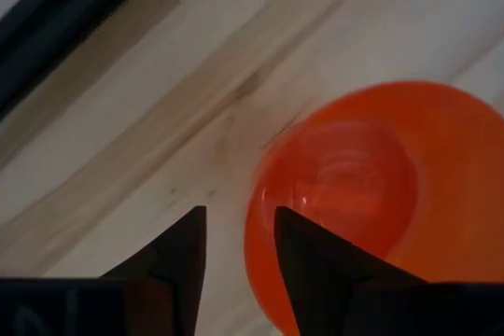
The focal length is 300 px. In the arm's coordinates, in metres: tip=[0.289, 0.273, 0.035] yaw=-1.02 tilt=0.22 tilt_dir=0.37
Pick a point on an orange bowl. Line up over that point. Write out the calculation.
Orange bowl: at (391, 168)
Spot straight below the gripper: (234, 195)
Error right in the image ≈ 0.077 m
Error up in the image ≈ 0.015 m
Image right, in the arm's axes = (cos(yaw), sin(yaw)) = (cos(-1.02), sin(-1.02)) = (0.523, -0.852)
Image up, in the arm's axes = (-sin(yaw), cos(yaw)) = (0.852, 0.523)
Move = error right · image right + error up · image up = 0.077 · (0.523, -0.852) + 0.015 · (0.852, 0.523) = (0.053, -0.058) m
New position = tip + move = (0.289, 0.273) + (0.053, -0.058) = (0.342, 0.215) m
Length of the move = √(0.053² + (-0.058)²) = 0.079 m
Lined up before the move (within 0.02 m)? 0.079 ≥ 0.02, so no
